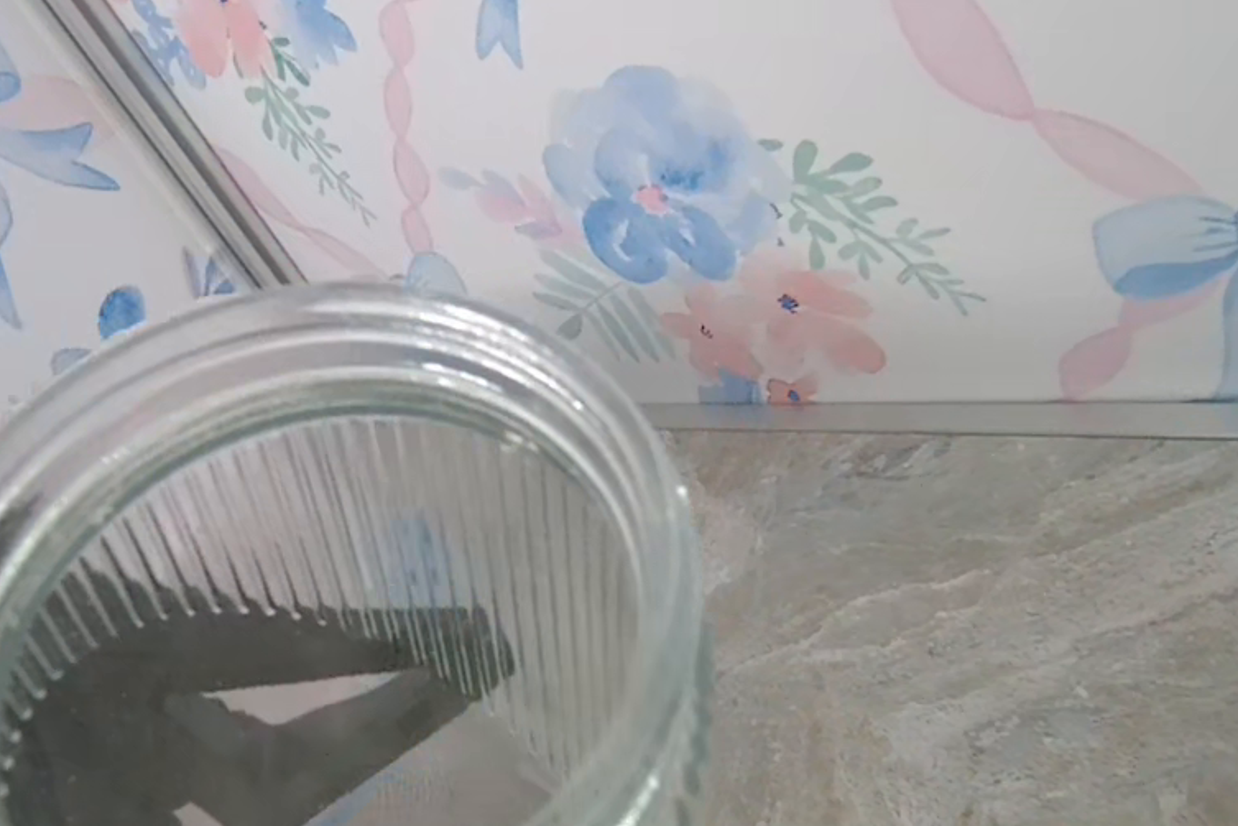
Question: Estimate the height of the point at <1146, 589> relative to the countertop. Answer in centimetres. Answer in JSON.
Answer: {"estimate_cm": 0.0}

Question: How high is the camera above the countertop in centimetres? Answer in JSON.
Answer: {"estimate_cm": 42.7}

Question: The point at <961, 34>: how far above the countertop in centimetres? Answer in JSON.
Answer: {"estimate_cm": 18.5}

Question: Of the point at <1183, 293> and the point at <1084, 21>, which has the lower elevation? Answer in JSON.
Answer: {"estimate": "point at <1183, 293>"}

